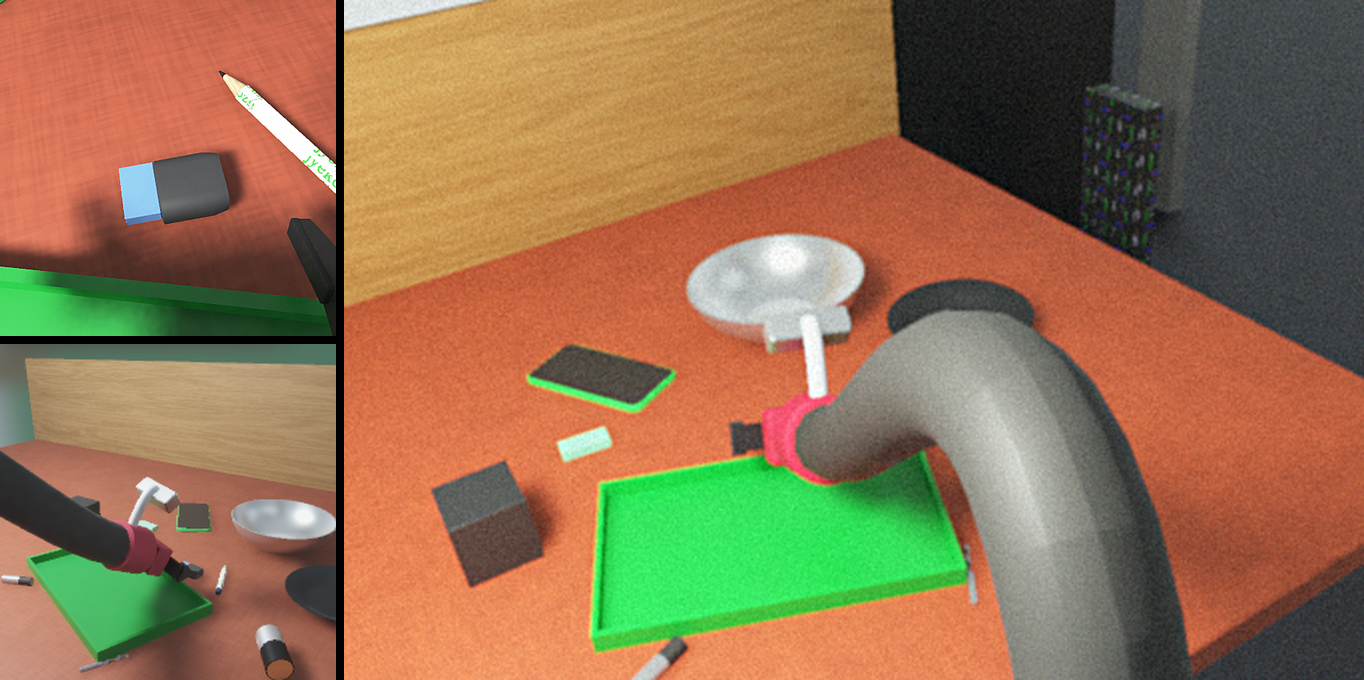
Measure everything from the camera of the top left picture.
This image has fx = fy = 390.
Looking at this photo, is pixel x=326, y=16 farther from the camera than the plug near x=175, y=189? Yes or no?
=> Yes
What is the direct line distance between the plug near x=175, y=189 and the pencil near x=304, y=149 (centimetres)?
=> 5.7
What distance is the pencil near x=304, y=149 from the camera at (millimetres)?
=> 162
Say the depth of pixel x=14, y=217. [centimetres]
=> 16.6
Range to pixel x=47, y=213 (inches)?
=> 6.5
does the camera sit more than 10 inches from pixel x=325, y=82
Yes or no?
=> No
